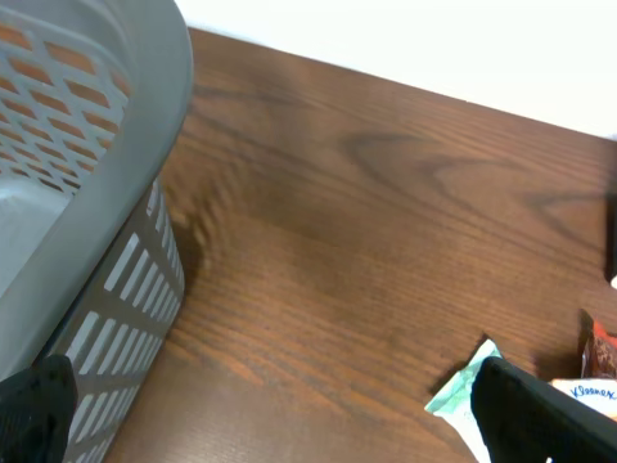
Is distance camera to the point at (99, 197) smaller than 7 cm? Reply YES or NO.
NO.
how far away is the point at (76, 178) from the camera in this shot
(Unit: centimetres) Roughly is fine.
32 cm, roughly.
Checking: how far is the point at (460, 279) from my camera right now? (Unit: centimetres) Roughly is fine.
Around 40 cm.
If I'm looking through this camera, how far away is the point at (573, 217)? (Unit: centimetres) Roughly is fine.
Looks like 44 cm.
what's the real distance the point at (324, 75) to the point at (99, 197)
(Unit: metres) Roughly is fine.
They're about 0.40 m apart.
